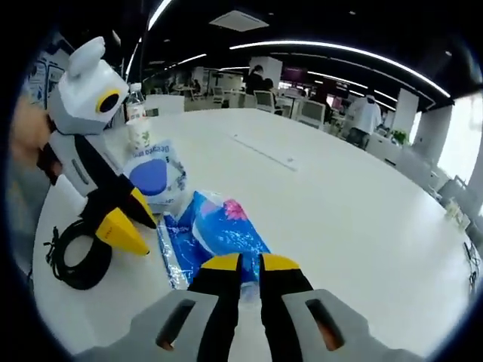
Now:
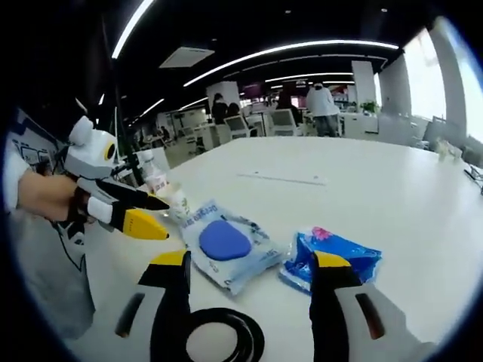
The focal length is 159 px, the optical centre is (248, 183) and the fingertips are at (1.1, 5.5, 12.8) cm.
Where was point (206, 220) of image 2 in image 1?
[153, 156]
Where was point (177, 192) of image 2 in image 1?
[143, 124]
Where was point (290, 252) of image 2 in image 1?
[180, 209]
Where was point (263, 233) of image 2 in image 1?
[182, 183]
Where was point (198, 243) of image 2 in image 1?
[131, 171]
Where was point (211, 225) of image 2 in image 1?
[151, 161]
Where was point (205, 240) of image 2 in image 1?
[136, 171]
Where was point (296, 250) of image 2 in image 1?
[185, 209]
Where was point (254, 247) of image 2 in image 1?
[163, 192]
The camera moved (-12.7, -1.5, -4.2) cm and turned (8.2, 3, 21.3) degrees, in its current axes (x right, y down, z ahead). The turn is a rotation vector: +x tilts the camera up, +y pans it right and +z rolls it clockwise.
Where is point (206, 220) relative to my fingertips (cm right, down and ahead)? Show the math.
Same point in image 1: (153, 156)
Lens distortion: too large to triangulate
Estimated depth ≈ 32.3 cm
Right of the camera ≈ -9.0 cm
Down from the camera ≈ 7.9 cm
From the fingertips = (right, down, depth) - fingertips = (-9.0, 7.9, 32.3) - (1.1, 5.5, 12.8) = (-10.1, 2.4, 19.5) cm
Between the fingers? no
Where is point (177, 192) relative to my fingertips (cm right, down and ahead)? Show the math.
Same point in image 1: (143, 124)
Lens distortion: too large to triangulate
Estimated depth ≈ 31.7 cm
Right of the camera ≈ -15.3 cm
Down from the camera ≈ 2.0 cm
From the fingertips = (right, down, depth) - fingertips = (-15.3, 2.0, 31.7) - (1.1, 5.5, 12.8) = (-16.4, -3.5, 18.9) cm
Between the fingers? no
